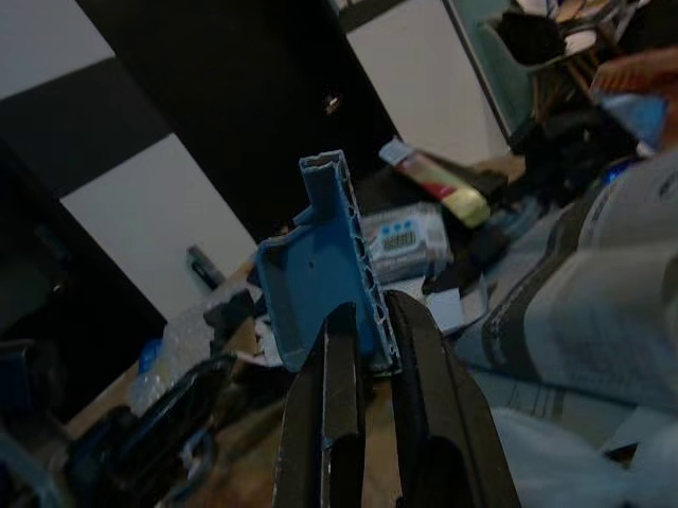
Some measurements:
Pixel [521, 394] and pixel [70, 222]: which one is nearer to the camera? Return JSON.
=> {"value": "pixel [521, 394]"}
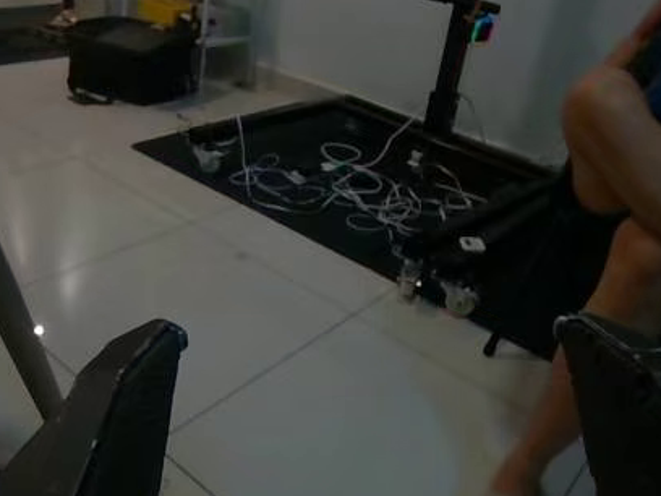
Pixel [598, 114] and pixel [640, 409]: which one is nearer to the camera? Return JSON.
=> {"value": "pixel [640, 409]"}
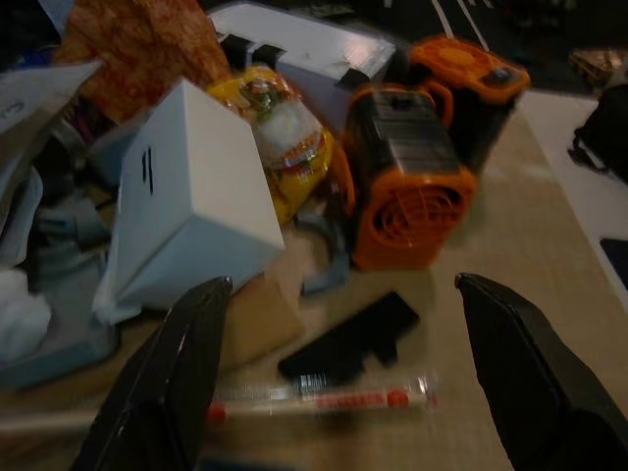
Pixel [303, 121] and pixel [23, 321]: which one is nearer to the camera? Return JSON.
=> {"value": "pixel [23, 321]"}
